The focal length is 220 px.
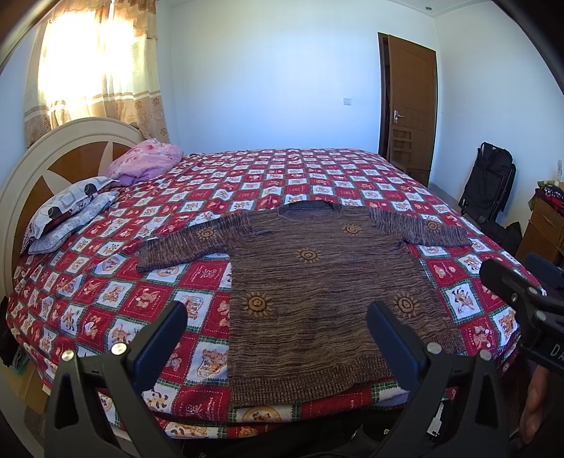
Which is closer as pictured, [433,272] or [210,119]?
[433,272]

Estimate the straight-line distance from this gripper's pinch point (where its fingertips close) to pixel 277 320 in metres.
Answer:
0.228

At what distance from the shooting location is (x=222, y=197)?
0.789 m

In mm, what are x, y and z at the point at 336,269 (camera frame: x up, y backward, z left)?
(-57, -416, -120)

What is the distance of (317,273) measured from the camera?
0.412m

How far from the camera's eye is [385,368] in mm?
240

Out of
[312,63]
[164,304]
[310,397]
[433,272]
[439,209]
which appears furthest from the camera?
[312,63]

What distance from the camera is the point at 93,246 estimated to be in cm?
52.7

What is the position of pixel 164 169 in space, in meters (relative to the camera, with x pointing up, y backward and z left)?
(0.450, -1.191, 0.709)

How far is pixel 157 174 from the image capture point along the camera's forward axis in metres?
1.137

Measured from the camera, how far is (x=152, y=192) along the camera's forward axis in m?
0.896

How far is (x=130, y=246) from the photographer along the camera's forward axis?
0.494 metres

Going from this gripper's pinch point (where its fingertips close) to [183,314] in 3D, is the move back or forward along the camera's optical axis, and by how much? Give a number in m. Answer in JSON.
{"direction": "back", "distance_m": 0.028}

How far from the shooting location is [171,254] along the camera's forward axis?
0.483 metres

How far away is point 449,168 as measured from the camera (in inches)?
76.38

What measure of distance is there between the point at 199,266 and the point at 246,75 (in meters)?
2.424

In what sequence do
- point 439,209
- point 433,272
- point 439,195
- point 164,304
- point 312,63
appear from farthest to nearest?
point 439,195
point 312,63
point 439,209
point 433,272
point 164,304

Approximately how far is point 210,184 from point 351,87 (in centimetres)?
217.3

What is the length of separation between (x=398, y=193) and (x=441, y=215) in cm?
20.6

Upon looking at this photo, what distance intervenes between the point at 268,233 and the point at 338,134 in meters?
2.231

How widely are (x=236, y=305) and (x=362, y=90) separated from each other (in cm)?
266.6

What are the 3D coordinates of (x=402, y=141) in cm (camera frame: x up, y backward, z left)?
(118.3, -205.1, -150.8)

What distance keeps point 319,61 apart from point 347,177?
1.959m

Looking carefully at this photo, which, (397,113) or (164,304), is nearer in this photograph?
(164,304)

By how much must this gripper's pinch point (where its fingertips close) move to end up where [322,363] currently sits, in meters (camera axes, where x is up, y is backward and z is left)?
(-0.141, -0.137, -0.067)

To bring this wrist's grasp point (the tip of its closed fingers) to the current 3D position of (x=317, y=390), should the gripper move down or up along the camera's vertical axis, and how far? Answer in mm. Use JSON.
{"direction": "down", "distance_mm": 165}

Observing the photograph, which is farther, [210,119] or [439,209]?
[210,119]
